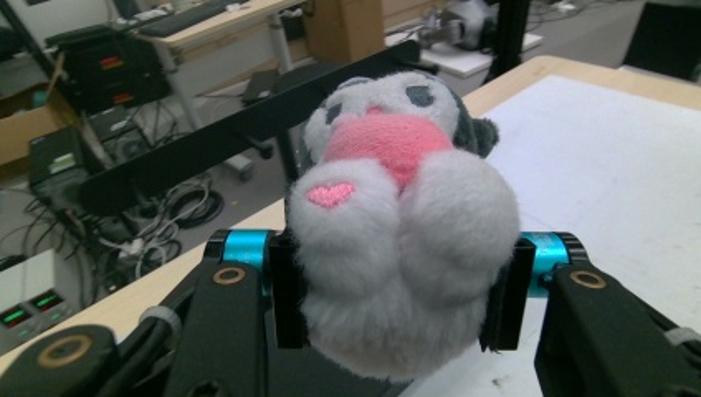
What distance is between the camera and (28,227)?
5.195ft

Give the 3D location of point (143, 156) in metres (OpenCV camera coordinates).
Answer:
(-0.114, -0.023, 0.195)

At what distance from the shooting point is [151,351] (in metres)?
0.06

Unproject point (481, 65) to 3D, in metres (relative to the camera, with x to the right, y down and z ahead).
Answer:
(0.790, -0.802, 2.152)

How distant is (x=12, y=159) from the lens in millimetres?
1808

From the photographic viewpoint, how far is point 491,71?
146.4cm

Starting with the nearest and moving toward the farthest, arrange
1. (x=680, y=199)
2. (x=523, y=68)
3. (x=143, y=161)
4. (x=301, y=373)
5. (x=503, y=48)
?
1. (x=143, y=161)
2. (x=301, y=373)
3. (x=680, y=199)
4. (x=523, y=68)
5. (x=503, y=48)

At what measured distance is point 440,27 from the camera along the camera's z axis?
7.644ft

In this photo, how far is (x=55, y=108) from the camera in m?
1.93

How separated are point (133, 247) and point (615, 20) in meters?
3.24

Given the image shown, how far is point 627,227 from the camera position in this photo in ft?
1.16

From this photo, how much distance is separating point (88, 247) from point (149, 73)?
4.869 feet

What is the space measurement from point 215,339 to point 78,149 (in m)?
1.56

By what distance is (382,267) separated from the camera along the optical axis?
2.50 inches

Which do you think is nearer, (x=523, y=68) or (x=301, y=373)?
(x=301, y=373)

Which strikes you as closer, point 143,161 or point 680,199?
point 143,161

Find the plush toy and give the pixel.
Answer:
(395,224)

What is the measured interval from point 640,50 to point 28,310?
9.024 feet
